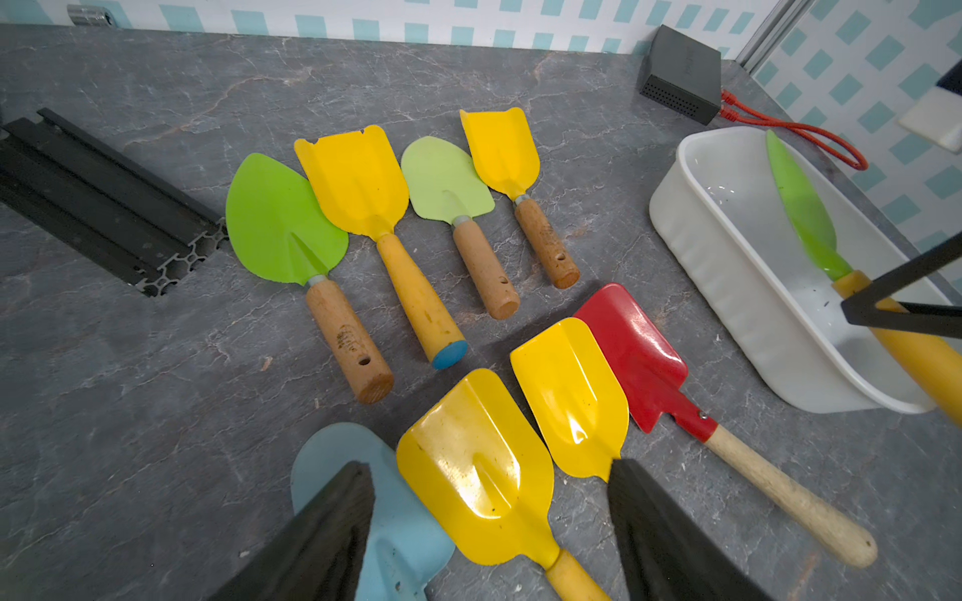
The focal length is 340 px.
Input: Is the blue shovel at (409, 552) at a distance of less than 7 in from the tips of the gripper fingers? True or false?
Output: true
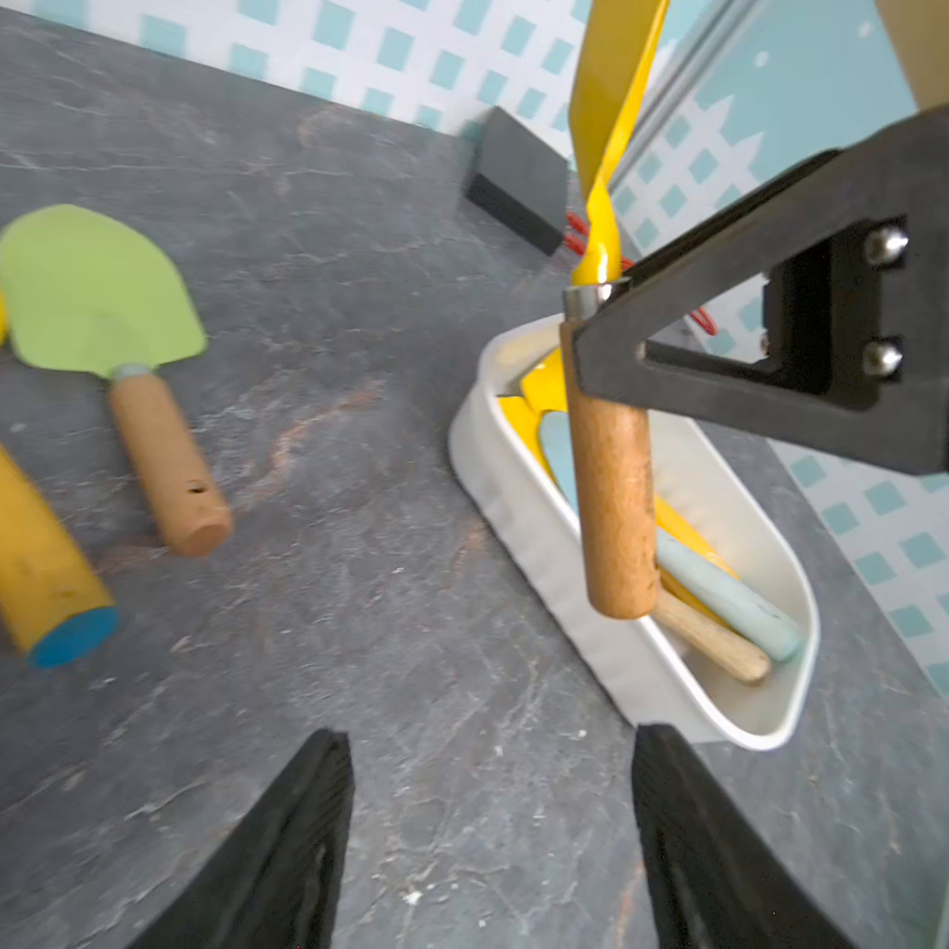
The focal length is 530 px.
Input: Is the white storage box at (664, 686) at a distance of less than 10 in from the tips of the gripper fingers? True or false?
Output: true
